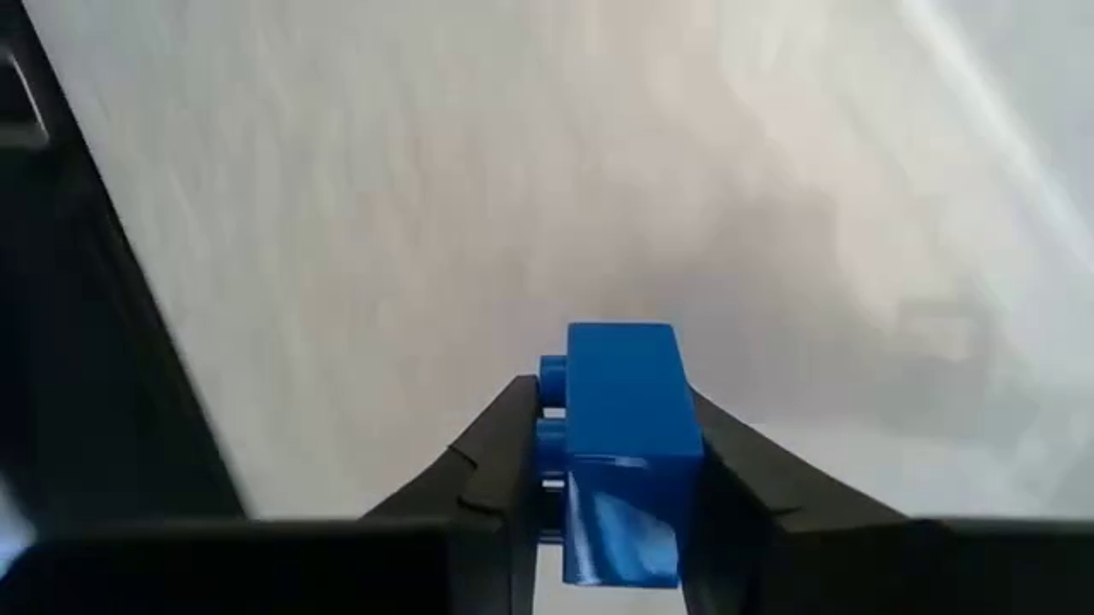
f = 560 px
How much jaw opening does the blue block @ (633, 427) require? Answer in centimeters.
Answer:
1.8
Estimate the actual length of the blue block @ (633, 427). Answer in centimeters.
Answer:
4.1
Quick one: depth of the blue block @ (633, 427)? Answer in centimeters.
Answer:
7.8
